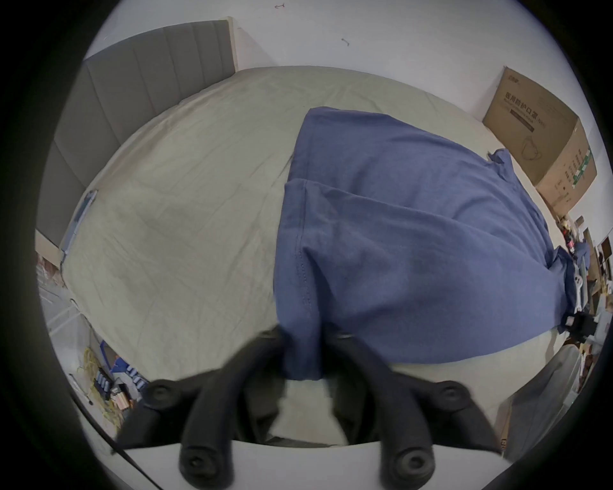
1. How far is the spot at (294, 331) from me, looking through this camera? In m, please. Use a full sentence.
The estimated depth of the spot at (294, 331) from the camera is 0.113 m.
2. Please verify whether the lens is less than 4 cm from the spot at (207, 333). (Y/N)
N
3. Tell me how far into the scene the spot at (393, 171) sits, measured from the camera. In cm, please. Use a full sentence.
The camera sees the spot at (393, 171) at a depth of 21.8 cm.
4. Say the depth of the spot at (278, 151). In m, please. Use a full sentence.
In camera coordinates, the spot at (278, 151) has a depth of 0.202 m.
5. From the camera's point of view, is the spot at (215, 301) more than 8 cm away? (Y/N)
Y
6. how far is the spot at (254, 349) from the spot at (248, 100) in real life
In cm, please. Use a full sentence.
In the real scene, the spot at (248, 100) and the spot at (254, 349) are separated by 46.2 cm, point to point.
